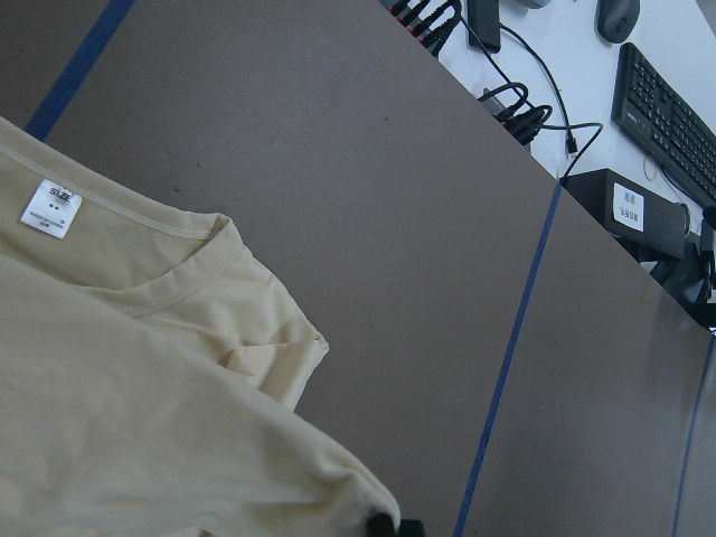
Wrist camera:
camera range to the point at <138, 329> (inches) = 8.8
lens-to-point at <693, 276> distance (inches) = 34.7
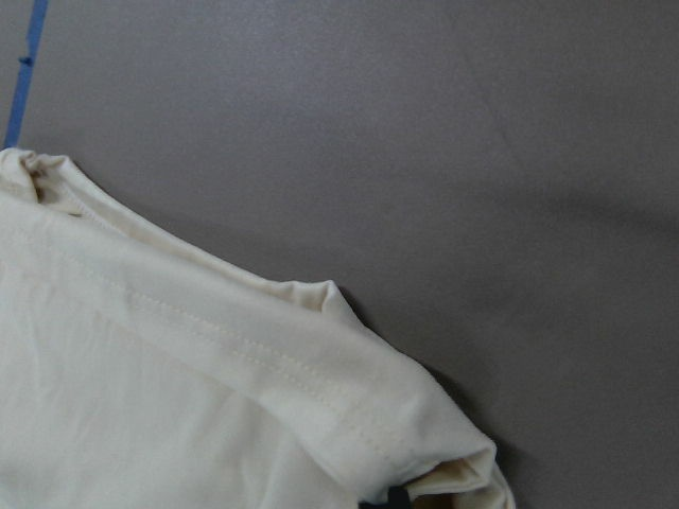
camera range to the point at <25, 124> (inches) = 9.8
lens-to-point at <607, 228> distance (inches) = 5.8
